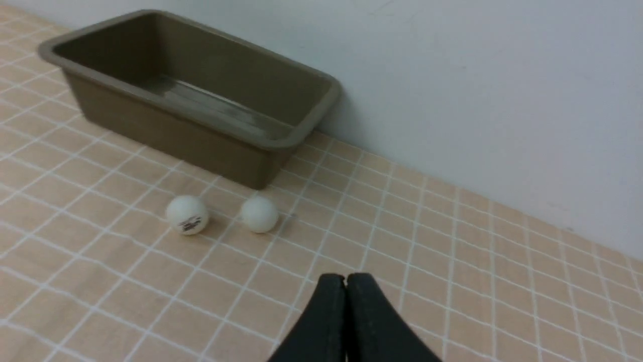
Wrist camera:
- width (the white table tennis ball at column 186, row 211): 4.0 cm
